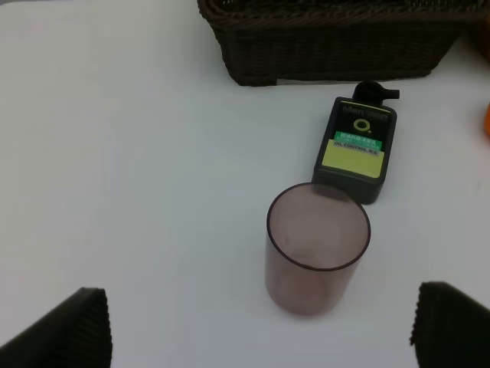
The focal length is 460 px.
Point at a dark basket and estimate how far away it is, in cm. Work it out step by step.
Location: (272, 40)
Edges: (220, 42), (452, 42)
Apparent size = 452 − 220 = 232 px
True size ≈ 24.5 cm
Distance from the camera = focal length × true size / apparent size = 460 × 24.5 / 232 = 48.6 cm
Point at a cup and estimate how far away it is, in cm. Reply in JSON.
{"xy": [318, 229], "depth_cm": 36.2}
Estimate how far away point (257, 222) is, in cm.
42.9
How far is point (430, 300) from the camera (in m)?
0.113
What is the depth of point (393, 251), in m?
0.415
